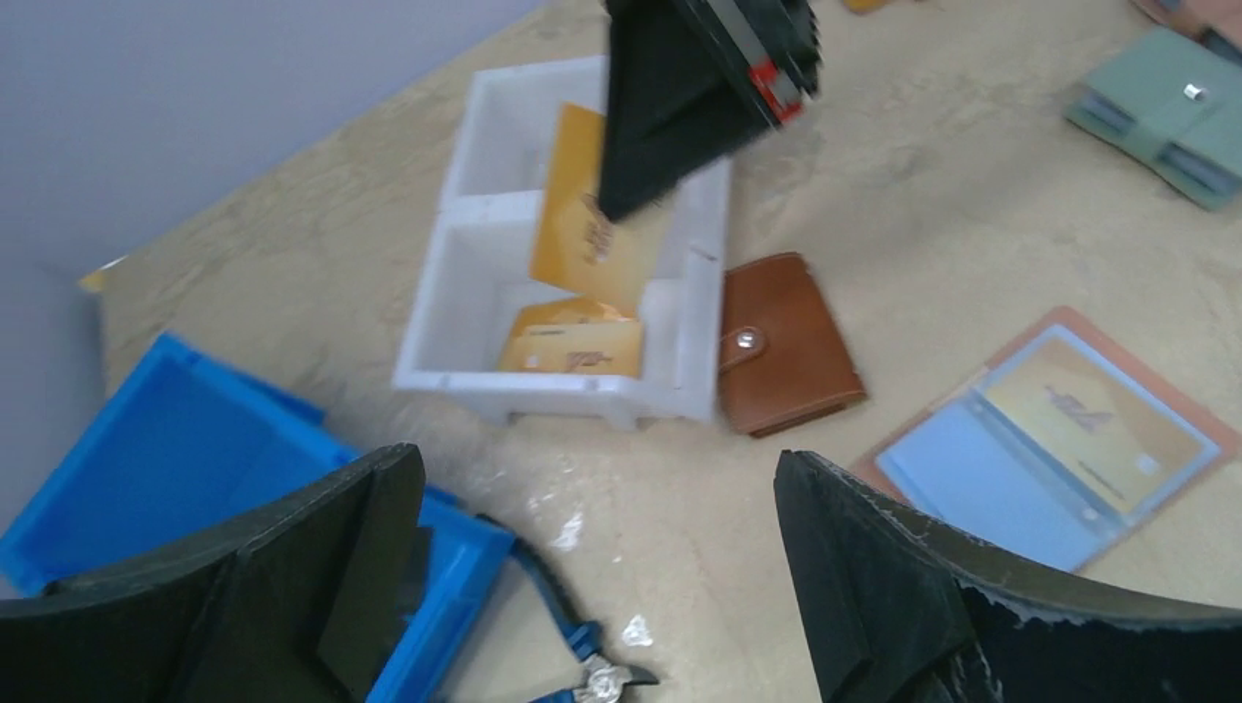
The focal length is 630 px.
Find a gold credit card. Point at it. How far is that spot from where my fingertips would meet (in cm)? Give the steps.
Where the fingertips would meet: pixel (597, 459), depth: about 14.8 cm
Gold credit card: pixel (1115, 438), depth: about 32.4 cm
Forward = object depth - fingertip depth = 32.4 - 14.8 = 17.6 cm
Right of the fingertips: about 25.9 cm
Down from the fingertips: about 1.9 cm
Straight-line distance = sqrt(forward^2 + right^2 + down^2) = sqrt(17.6^2 + 25.9^2 + 1.9^2) = 31.4 cm
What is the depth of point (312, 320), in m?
0.51
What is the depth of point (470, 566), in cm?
33.9
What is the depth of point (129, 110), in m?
0.52
